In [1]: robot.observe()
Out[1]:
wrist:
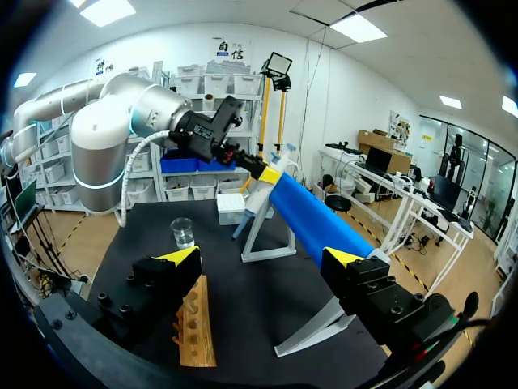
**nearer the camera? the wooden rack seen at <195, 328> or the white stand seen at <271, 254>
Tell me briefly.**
the wooden rack

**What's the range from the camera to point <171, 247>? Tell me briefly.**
About 0.465 metres.

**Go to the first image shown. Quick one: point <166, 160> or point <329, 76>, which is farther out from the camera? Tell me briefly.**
Point <329, 76> is the more distant one.

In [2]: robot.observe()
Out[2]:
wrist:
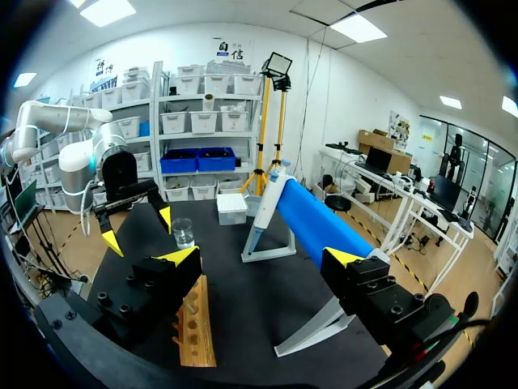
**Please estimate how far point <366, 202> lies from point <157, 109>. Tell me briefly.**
Around 3.280 metres.

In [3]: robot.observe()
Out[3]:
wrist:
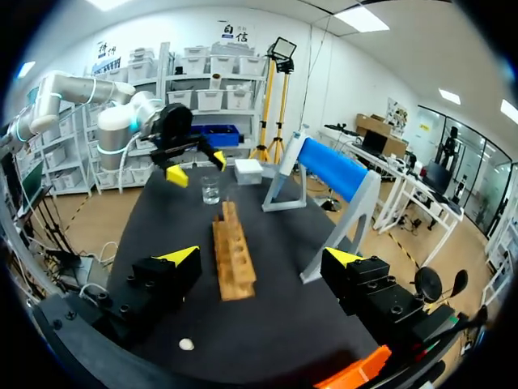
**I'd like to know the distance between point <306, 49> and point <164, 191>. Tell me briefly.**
Best guess: 2.807 metres.

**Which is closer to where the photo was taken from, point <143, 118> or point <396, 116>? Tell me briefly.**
Pretty sure it's point <143, 118>.

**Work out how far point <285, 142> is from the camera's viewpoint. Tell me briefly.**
Roughly 2.692 metres.

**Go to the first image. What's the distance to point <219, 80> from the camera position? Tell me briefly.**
Around 1.500 metres.

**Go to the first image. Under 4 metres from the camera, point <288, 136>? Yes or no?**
Yes

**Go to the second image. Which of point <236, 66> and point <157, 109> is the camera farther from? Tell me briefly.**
It would be point <236, 66>.

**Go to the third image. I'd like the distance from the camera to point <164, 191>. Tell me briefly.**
Its depth is about 0.610 metres.

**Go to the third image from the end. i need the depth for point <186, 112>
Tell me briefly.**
Somewhere near 0.232 metres.

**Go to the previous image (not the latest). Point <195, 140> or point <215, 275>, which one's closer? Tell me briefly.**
It's point <215, 275>.

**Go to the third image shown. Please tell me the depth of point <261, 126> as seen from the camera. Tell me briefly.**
It's about 1.906 metres away.

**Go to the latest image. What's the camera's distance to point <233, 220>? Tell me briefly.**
Roughly 0.398 metres from the viewpoint.

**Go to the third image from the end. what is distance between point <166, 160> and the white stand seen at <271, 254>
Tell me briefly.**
They're about 1.621 metres apart.

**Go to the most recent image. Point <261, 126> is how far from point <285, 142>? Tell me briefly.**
Estimated: 0.878 metres.

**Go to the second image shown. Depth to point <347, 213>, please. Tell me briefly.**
Depth: 2.262 metres.

